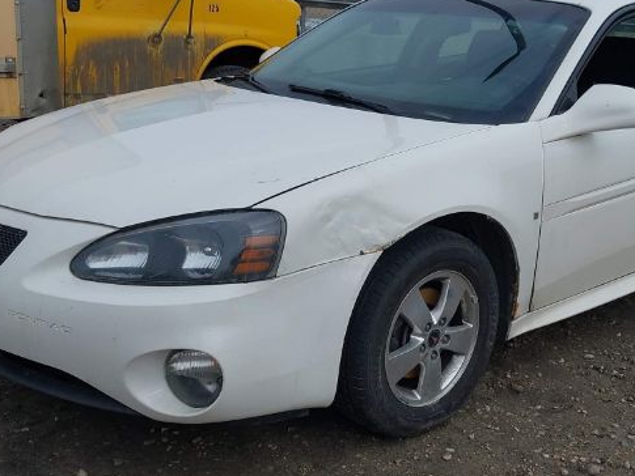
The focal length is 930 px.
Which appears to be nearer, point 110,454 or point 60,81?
point 110,454

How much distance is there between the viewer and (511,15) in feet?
12.9

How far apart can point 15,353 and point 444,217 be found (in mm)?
1421

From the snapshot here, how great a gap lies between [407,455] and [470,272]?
65 centimetres

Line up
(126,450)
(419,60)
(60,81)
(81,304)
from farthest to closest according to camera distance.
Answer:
(60,81) → (419,60) → (126,450) → (81,304)

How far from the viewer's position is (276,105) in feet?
11.9

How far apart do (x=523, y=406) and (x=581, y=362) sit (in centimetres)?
54

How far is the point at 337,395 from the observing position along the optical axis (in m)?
2.96

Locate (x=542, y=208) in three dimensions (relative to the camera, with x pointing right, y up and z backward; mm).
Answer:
(819, 107, -3368)

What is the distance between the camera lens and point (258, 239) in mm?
2639

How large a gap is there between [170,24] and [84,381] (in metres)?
4.37

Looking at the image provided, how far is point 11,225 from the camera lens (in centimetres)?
285

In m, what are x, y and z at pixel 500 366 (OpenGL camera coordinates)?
(0.75, -0.53, -3.82)

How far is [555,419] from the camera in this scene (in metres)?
3.40

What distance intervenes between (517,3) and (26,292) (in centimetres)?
245

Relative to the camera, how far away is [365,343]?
2867 mm

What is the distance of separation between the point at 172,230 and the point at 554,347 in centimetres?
206

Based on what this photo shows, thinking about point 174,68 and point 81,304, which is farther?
point 174,68

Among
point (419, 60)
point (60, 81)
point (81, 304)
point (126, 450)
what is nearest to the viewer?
point (81, 304)

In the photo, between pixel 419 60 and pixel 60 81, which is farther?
pixel 60 81

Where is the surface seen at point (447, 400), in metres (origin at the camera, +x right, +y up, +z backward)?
(0.45, -0.57, -3.24)

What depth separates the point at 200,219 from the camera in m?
2.67

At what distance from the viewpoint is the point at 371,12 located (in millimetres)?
4439
